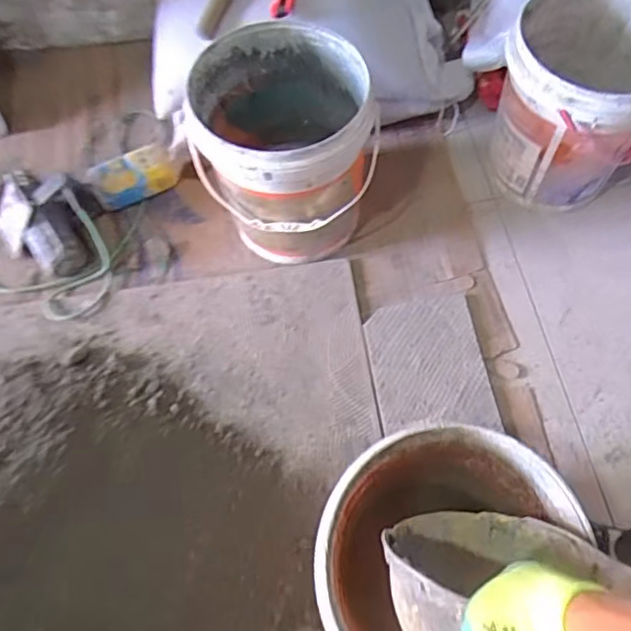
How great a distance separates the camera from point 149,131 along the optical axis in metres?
1.292

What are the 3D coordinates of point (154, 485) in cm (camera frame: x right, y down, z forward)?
(-24.9, 26.4, 95.5)

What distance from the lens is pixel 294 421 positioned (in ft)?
3.468

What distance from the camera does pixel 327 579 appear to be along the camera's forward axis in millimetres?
652

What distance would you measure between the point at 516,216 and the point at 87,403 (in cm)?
89.5

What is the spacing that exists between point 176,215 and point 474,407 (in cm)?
70.4

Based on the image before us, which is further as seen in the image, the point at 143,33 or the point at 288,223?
the point at 143,33

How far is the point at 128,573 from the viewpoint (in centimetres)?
84.2

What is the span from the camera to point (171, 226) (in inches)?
47.91

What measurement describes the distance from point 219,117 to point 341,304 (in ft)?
1.348

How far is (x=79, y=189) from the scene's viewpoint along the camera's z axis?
116.7 cm

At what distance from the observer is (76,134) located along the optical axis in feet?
4.192

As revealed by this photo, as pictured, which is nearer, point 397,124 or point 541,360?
point 541,360

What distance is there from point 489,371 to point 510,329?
3.76 inches

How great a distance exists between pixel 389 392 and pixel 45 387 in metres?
0.594

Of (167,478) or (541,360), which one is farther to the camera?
(541,360)

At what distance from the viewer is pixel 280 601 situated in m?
0.912

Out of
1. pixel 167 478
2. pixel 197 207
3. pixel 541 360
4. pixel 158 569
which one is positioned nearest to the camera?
pixel 158 569

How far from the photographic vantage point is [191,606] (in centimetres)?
86.6

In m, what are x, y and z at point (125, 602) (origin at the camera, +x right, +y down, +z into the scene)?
(-0.251, 0.383, 0.829)

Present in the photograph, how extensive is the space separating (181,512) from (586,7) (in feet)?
3.624

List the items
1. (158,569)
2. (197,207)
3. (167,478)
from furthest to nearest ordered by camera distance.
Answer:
(197,207)
(167,478)
(158,569)

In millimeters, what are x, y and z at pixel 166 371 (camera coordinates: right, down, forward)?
(-269, 99, 1100)
